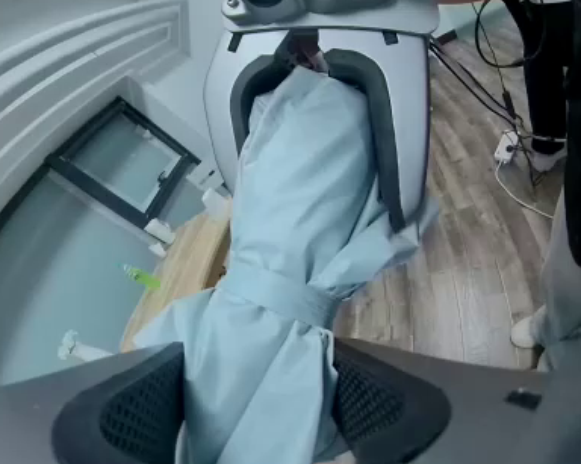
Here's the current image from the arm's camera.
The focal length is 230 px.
Question: How much is the distance from the umbrella located at 283,228 to the point at 403,227? No need to be exact.
Answer: 6 centimetres

Question: Camera-to-umbrella located at 283,228 range? No need to be exact.
Answer: 9 centimetres

Question: How far off is the point at 77,265 from whoever took this picture? No need to be exact.
Answer: 106 centimetres

Question: Is the point at 428,274 further back in the scene than the point at 106,77?
Answer: no

